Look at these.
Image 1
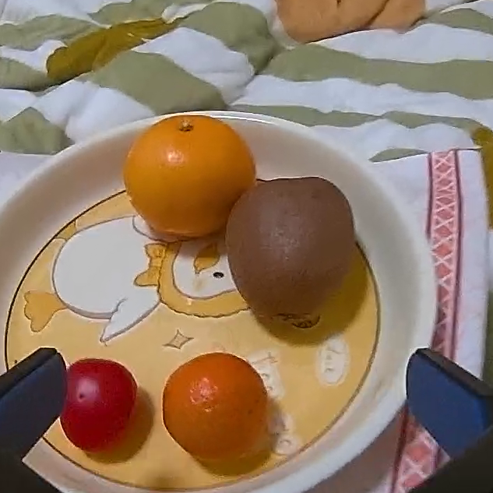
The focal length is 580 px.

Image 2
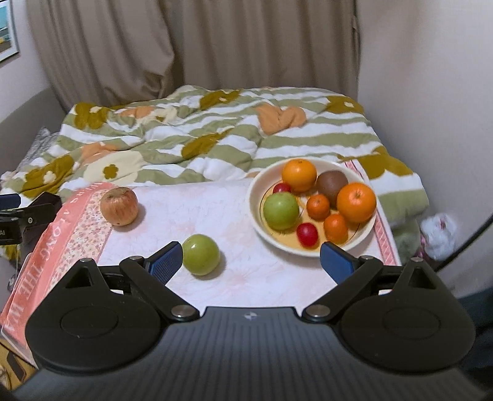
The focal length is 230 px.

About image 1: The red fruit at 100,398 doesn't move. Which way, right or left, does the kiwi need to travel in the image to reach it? left
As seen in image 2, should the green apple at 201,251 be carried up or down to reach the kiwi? up
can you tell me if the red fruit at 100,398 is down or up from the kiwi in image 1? down
